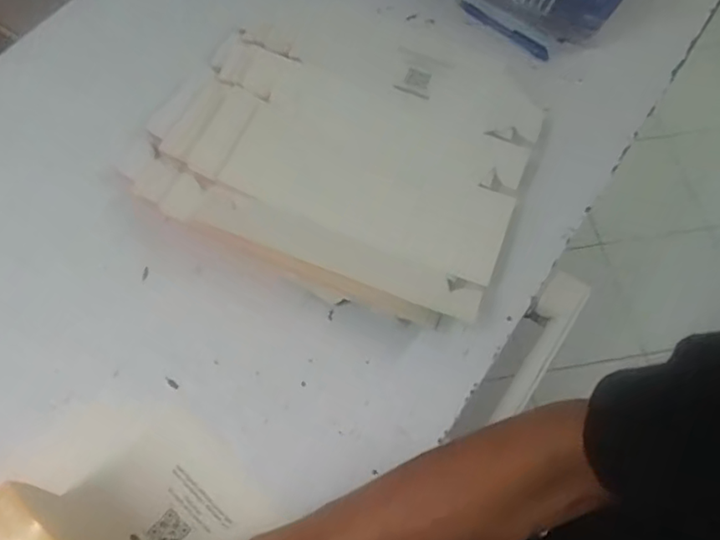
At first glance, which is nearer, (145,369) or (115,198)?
(145,369)

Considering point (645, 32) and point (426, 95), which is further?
point (645, 32)

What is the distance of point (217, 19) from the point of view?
104.2cm

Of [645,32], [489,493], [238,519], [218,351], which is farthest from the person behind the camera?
[645,32]

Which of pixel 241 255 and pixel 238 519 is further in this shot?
pixel 241 255

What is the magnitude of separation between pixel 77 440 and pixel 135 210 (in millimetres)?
231

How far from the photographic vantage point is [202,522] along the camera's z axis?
52.4 centimetres

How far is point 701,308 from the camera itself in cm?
191.4

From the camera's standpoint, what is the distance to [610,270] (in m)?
1.786

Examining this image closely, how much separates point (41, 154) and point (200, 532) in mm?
433

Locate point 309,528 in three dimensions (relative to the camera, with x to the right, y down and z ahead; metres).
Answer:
(-0.036, 0.184, 0.437)

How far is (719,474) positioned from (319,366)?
0.333m

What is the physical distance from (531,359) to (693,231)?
4.303 feet

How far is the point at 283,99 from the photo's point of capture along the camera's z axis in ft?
2.175

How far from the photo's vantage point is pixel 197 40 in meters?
1.091

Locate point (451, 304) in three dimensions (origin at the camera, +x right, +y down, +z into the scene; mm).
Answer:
(85, 32, 581)

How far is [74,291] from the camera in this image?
60.5 centimetres

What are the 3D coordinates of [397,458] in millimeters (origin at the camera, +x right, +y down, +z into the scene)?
(34, 173, 569)

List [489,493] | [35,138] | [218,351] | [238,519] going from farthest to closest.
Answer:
[35,138] → [218,351] → [238,519] → [489,493]

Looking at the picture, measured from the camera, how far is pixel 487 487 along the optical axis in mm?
419

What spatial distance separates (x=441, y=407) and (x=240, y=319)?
0.695ft

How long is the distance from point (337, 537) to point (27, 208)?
1.529ft

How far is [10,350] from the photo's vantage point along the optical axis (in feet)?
1.921
